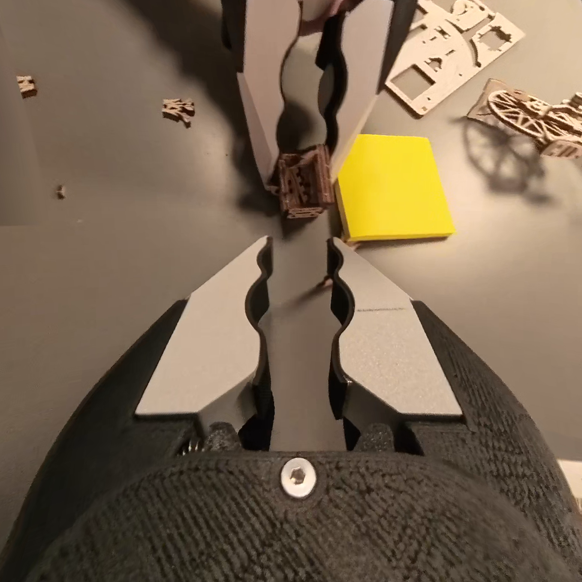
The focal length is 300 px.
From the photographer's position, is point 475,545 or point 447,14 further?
point 447,14

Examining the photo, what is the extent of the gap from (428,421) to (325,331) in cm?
11.4

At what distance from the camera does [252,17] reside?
130mm

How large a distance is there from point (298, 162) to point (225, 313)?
0.390 ft

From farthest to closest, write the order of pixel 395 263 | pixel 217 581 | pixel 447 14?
1. pixel 447 14
2. pixel 395 263
3. pixel 217 581

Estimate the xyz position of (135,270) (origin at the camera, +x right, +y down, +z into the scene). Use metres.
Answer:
(-0.086, -0.012, 0.170)

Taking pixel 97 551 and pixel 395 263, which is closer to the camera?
pixel 97 551

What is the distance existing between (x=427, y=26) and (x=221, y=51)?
7.33 inches

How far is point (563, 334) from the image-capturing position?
19.9 cm

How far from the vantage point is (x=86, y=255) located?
168 mm

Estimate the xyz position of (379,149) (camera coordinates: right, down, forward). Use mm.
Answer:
(63, -100, 203)

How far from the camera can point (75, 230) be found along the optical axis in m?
0.170

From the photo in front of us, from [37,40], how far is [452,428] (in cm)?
30.7

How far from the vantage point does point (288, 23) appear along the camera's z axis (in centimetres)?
13.3

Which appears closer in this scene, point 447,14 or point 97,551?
point 97,551

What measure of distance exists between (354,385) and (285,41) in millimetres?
157

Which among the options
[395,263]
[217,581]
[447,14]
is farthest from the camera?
[447,14]

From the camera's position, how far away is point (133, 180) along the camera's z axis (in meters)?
0.181

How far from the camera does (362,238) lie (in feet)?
0.613

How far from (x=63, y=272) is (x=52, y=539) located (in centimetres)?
14.9

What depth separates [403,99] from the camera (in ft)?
0.728

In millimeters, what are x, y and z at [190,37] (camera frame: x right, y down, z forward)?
(-74, -187, 211)

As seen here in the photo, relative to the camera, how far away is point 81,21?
20.1 cm
